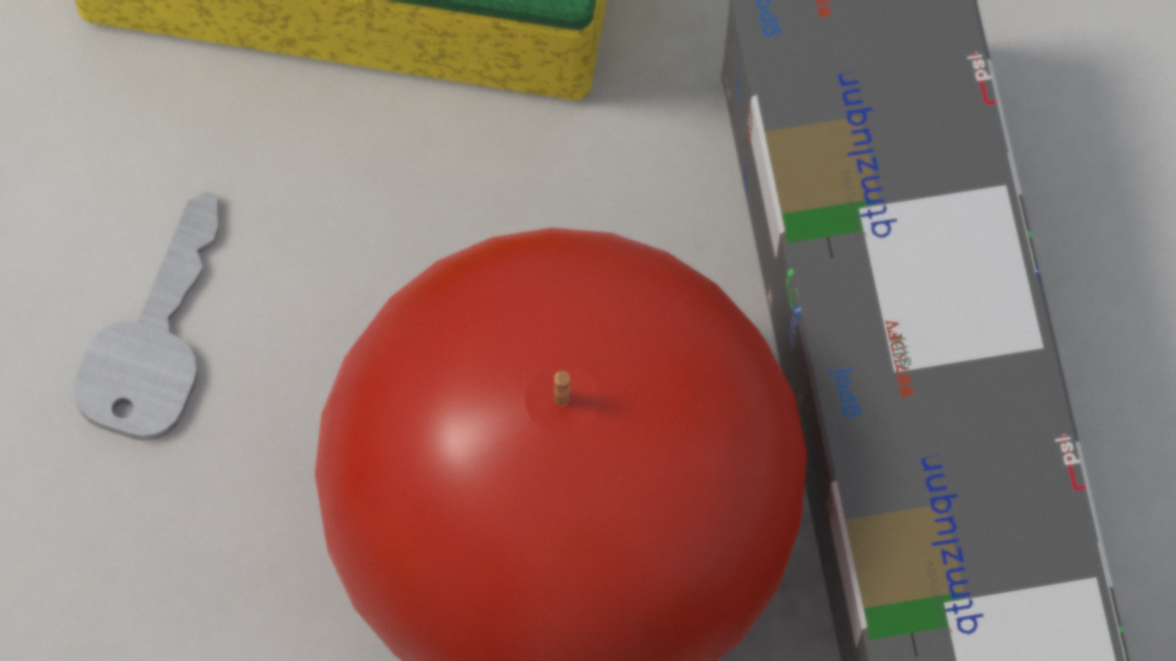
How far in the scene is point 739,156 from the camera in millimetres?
718

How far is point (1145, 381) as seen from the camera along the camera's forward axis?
2.320 feet

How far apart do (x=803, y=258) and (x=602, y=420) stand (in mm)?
68

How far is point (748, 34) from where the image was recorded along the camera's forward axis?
68.8 cm

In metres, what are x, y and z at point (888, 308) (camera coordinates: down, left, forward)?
(-0.004, -0.052, 0.671)

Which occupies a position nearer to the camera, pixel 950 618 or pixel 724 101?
pixel 950 618

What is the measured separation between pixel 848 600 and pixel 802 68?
9.6 centimetres

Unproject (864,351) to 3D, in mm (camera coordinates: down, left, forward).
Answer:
(4, -48, 668)

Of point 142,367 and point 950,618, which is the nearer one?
point 950,618

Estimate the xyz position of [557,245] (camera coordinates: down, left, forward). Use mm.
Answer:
(-14, 5, 645)

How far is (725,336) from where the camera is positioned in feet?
2.10

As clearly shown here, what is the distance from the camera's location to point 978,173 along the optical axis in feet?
2.23

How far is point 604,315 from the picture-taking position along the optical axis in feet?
2.07

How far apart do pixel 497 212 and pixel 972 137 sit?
0.09 metres

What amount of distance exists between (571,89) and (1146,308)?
114 millimetres

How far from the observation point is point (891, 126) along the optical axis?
68.3 centimetres

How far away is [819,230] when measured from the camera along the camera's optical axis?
2.217 ft

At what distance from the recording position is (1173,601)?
2.273 feet

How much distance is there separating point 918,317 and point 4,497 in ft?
0.55

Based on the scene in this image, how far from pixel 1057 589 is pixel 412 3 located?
0.16 m
